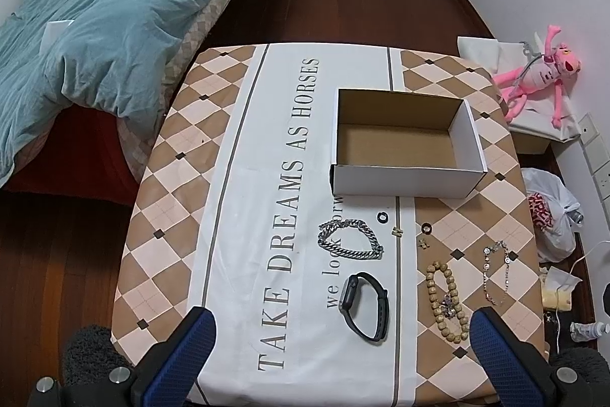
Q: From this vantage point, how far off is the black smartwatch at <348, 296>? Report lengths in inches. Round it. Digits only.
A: 13
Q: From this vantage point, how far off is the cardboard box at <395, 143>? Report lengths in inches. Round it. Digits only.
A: 17
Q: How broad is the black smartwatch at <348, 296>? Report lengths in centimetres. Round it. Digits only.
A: 6
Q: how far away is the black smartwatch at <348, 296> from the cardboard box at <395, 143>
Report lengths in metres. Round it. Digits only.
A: 0.22
